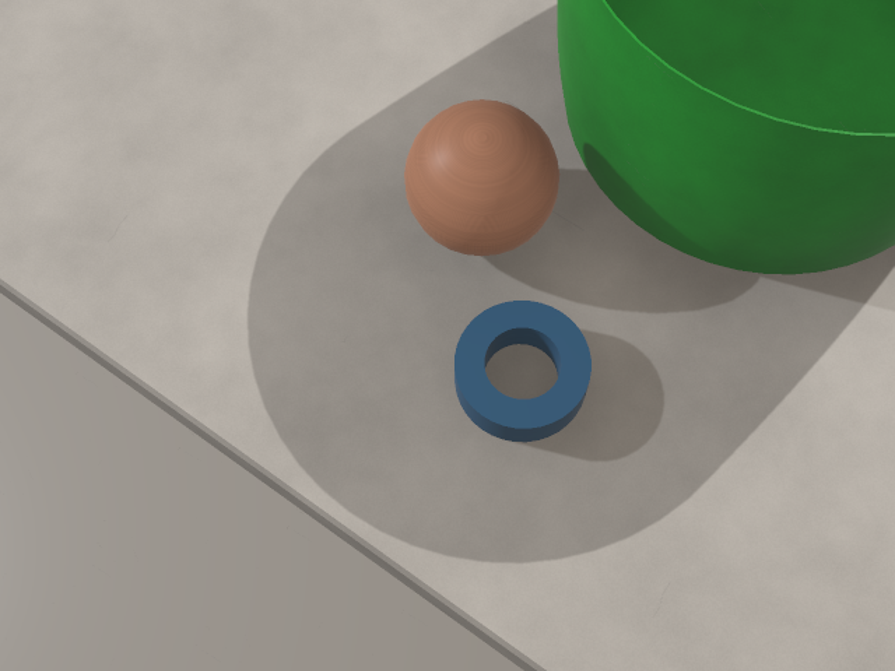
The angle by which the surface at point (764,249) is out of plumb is 7 degrees.
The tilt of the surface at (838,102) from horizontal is 0 degrees.
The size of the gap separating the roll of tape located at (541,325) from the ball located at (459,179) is 0.021 m.
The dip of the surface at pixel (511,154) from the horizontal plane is 23 degrees.
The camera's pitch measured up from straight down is 22 degrees.
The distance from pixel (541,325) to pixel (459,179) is 0.071 m.
